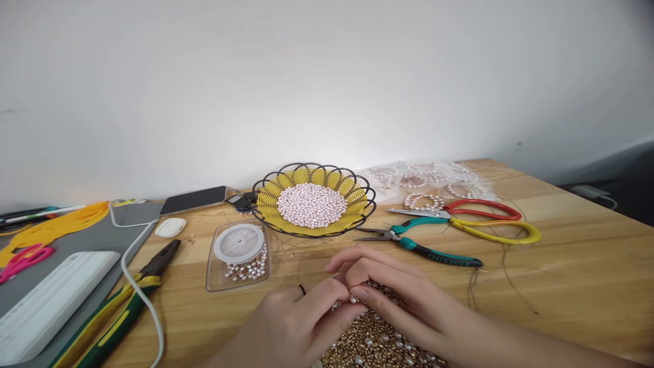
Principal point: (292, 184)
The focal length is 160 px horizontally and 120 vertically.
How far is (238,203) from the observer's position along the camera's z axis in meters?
0.347

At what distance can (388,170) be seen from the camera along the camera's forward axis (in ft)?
1.227

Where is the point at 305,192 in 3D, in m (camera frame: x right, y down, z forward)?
(0.027, 0.023, 0.340)

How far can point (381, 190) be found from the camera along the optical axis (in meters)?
0.345

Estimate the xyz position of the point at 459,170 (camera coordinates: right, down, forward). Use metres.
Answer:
(0.364, -0.043, 0.348)

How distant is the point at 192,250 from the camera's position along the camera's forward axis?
28.9cm

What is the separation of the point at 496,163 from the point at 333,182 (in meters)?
0.402

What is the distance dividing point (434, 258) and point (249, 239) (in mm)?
275

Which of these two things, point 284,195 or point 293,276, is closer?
point 293,276

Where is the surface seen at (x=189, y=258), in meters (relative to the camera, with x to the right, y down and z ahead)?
(-0.180, 0.169, 0.278)

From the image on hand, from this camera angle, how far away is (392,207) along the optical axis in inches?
12.17

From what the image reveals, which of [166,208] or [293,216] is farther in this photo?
[166,208]

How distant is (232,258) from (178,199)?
0.834ft

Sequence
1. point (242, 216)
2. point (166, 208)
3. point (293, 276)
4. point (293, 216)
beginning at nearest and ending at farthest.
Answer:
point (293, 276), point (293, 216), point (242, 216), point (166, 208)

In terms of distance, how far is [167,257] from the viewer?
0.267 metres

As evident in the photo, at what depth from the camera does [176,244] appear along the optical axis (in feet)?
0.926

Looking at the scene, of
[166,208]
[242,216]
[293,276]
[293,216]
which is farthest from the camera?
[166,208]

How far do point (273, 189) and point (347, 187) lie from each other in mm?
152

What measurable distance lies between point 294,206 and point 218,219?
0.167 meters

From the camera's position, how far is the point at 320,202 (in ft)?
1.021

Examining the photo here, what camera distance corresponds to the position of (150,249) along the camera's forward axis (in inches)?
12.02

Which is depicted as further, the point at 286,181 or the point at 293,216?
the point at 286,181

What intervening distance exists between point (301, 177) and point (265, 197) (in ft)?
0.344
